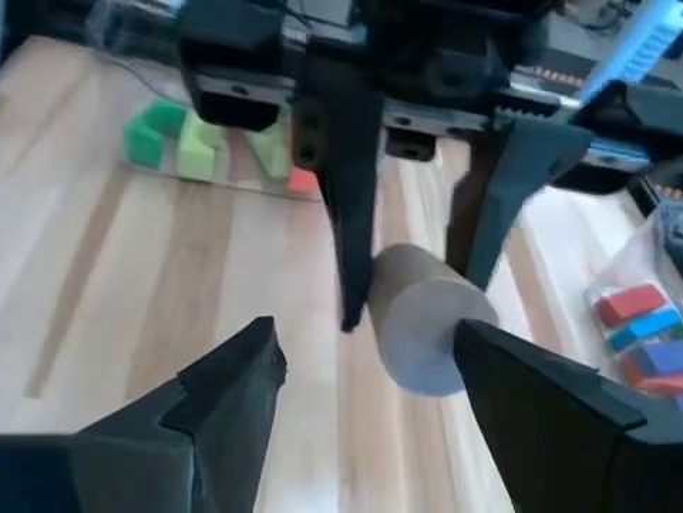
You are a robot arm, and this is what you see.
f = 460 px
Question: What are the coordinates, in cm, of the tan cylinder in a camera-centered frame with axes x right, y up, z backward?
Answer: (2.3, -1.1, -12.1)

